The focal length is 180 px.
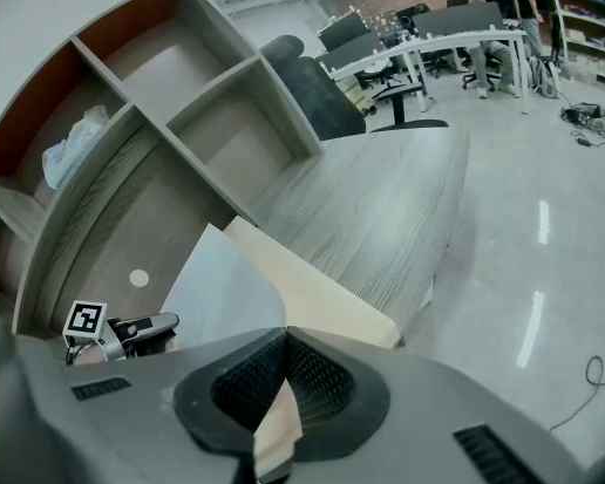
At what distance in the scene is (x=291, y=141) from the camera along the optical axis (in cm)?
46.1

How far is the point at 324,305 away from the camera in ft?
0.444

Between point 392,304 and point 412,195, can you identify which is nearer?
point 392,304

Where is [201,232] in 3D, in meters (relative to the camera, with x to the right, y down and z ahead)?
(-0.265, -0.025, 0.418)

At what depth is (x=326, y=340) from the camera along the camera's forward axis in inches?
3.52

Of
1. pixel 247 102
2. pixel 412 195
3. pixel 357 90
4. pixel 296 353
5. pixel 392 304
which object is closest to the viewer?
pixel 296 353

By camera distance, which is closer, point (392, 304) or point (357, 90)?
point (392, 304)

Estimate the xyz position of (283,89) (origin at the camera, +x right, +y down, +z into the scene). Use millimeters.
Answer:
(-36, -339, 319)

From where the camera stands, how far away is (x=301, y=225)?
30.4 cm

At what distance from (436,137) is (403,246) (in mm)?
238

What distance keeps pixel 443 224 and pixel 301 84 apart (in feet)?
2.921

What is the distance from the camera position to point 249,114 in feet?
1.317

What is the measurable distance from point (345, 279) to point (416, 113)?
249.7cm

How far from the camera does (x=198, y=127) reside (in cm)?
33.8

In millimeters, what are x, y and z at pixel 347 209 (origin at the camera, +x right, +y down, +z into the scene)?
(70, -51, 269)

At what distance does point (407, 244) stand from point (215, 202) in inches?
16.96

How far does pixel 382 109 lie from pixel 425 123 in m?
2.024

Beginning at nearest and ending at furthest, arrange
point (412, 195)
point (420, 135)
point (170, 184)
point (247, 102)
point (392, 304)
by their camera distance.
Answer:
1. point (392, 304)
2. point (412, 195)
3. point (420, 135)
4. point (170, 184)
5. point (247, 102)

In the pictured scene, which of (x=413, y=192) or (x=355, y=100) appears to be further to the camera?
(x=355, y=100)

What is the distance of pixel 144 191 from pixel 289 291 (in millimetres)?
408

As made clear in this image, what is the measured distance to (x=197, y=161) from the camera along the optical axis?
0.866 ft

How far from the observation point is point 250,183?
0.464 metres

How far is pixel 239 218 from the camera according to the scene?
1.043 feet
